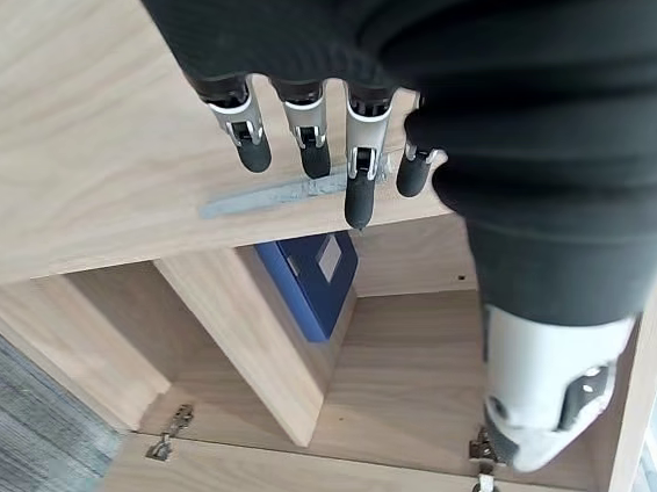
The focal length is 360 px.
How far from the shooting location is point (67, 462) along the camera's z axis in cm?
62.6

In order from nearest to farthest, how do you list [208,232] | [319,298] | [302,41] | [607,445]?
[302,41], [208,232], [607,445], [319,298]

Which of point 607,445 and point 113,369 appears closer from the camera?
point 607,445

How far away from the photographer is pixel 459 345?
589 millimetres

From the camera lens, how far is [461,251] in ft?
2.145

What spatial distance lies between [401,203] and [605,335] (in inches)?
5.79

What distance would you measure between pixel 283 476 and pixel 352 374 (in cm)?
18.7

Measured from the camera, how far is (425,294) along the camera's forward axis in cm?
70.8

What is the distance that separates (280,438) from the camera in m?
0.555

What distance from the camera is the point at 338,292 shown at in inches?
23.75

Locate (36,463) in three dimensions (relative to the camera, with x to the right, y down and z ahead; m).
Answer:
(-0.487, 0.363, 0.589)

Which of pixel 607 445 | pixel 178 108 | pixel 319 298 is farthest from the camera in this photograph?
pixel 319 298

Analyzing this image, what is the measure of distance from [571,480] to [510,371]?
0.463m

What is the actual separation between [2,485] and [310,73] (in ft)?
2.631

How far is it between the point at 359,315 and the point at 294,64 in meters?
0.670

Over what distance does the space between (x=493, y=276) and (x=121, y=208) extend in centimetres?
29.4

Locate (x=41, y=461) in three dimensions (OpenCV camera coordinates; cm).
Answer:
(-48.3, 36.2, 59.4)

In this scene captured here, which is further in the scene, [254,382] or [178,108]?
[254,382]

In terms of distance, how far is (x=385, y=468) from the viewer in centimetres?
46.7

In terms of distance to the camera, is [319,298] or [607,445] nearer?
[607,445]

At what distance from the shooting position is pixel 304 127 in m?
0.153

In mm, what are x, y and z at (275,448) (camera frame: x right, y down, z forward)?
(-82, 315, 546)

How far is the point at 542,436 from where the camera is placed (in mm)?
79
